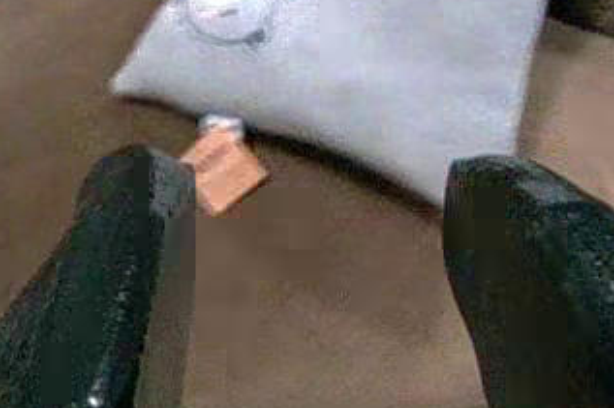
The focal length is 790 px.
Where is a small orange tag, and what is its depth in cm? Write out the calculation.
Pixel: (223, 165)
Endpoints: (198, 140), (241, 197)
Size in the image = sqrt((241 - 198)^2 + (197 - 140)^2) = 71 px
True size: about 4.7 cm
Distance from the camera = focal length * true size / size in the image = 790 * 4.7 / 71 = 52.3 cm
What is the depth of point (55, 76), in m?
0.629
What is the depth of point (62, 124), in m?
0.582
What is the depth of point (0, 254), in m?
0.513
